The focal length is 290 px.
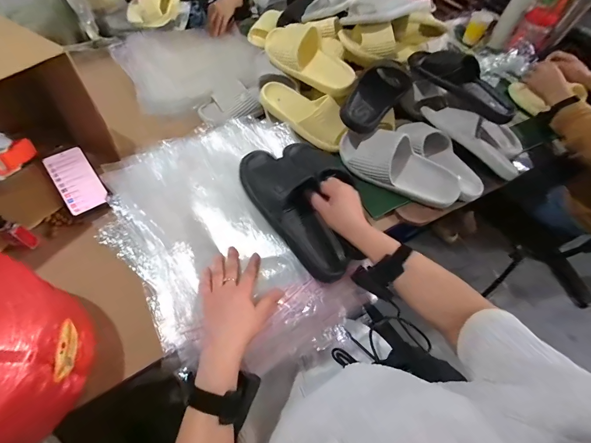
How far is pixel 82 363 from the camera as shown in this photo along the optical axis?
0.43 m

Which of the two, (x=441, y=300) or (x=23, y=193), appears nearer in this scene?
(x=441, y=300)

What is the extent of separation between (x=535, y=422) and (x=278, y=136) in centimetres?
60.2

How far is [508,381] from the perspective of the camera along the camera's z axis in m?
0.30

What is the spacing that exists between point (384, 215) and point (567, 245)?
0.88 m

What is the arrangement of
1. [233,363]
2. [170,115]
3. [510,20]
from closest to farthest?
[233,363] < [170,115] < [510,20]

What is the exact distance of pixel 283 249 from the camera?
530 millimetres

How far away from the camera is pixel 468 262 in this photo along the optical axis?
1549 millimetres

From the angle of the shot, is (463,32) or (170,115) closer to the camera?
(170,115)

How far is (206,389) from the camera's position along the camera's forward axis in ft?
1.21

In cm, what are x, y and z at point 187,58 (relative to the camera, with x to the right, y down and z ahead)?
(-35.1, -52.8, 94.4)

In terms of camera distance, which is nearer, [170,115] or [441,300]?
[441,300]

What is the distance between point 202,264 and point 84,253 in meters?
0.21

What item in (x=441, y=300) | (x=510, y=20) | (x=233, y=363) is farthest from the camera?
(x=510, y=20)

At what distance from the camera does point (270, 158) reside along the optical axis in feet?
1.87

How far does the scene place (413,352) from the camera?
51.0 centimetres

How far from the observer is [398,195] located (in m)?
0.63

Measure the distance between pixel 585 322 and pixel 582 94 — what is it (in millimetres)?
1154

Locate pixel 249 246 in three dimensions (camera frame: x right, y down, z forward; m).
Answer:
(-0.084, 0.045, 0.531)

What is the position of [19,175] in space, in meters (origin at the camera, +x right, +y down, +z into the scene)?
(-0.571, -0.096, 0.601)

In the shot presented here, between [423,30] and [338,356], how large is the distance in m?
0.82

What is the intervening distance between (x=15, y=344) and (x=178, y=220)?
0.26 meters

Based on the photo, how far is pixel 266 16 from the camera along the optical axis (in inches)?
37.56
